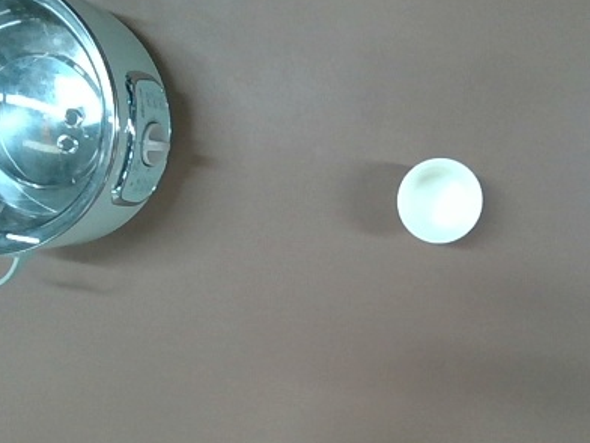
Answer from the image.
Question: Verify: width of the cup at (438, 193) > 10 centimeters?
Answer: no

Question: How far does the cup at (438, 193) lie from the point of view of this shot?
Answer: 21.8 inches

